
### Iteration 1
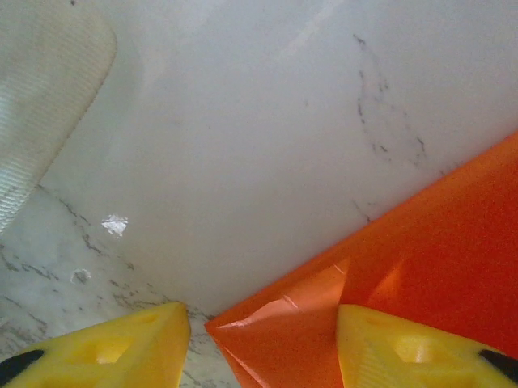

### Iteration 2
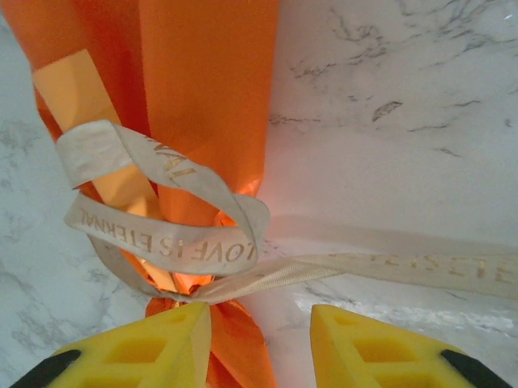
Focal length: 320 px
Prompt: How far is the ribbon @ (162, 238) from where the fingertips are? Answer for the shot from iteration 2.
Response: approx. 7.5 centimeters

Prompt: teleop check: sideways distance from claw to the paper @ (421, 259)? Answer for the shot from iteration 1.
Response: right by 4.5 centimeters

